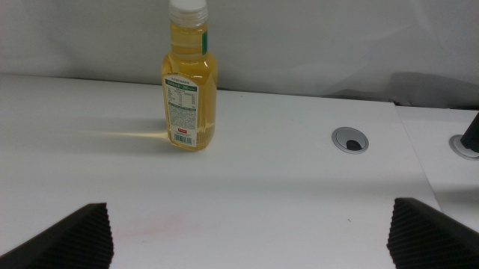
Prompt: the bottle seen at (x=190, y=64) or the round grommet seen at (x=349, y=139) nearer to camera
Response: the bottle

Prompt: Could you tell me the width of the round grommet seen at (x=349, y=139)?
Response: 0.055 meters

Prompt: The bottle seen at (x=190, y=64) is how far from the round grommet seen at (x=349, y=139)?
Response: 0.279 meters

